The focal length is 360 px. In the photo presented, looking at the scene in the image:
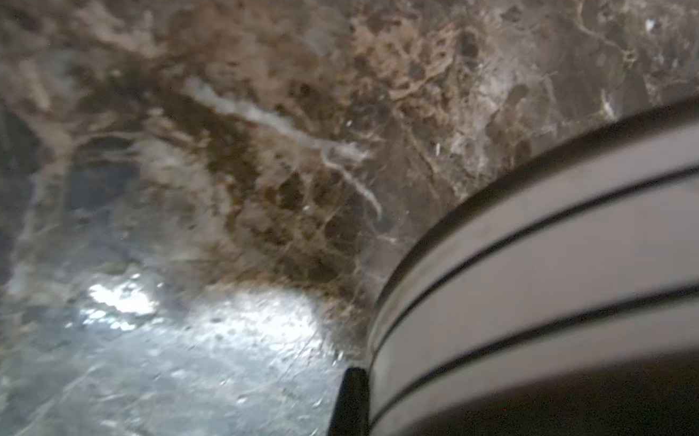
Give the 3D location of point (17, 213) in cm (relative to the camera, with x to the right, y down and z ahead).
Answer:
(-7.2, -0.1, 8.4)

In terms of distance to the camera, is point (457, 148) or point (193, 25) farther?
point (457, 148)

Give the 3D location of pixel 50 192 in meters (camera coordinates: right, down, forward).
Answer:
(-0.066, -0.006, 0.084)

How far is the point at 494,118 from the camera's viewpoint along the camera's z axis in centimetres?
10.9

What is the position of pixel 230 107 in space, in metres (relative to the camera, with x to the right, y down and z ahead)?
(-0.028, -0.025, 0.087)

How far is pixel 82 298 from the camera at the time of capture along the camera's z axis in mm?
95

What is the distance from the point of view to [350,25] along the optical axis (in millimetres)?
87

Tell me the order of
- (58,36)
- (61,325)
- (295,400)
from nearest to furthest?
1. (58,36)
2. (61,325)
3. (295,400)

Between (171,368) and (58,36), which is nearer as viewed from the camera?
(58,36)

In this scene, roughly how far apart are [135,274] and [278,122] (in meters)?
0.051

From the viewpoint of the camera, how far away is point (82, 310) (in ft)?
0.314

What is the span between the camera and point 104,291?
0.095m

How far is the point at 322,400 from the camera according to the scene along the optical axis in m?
0.131

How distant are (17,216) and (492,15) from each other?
0.413 feet

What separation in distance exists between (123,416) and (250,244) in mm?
58

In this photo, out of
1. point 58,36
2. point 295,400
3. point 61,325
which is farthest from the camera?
point 295,400

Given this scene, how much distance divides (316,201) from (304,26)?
4.3 centimetres

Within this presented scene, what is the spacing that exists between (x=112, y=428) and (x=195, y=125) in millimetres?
85

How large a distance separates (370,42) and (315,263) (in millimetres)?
61

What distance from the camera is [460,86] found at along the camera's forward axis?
0.101 meters

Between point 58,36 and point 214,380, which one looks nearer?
point 58,36

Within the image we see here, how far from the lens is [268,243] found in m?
0.103

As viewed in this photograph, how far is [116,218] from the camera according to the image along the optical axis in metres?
0.090
